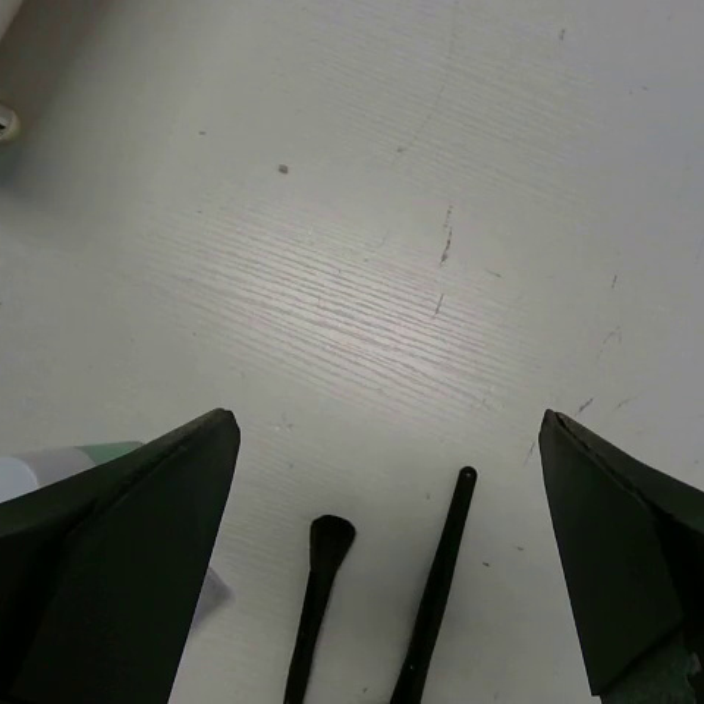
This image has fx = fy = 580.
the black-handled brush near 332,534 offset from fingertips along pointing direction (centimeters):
4.9
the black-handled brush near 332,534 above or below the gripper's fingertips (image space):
below
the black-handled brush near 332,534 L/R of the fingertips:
left
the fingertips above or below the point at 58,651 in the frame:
above
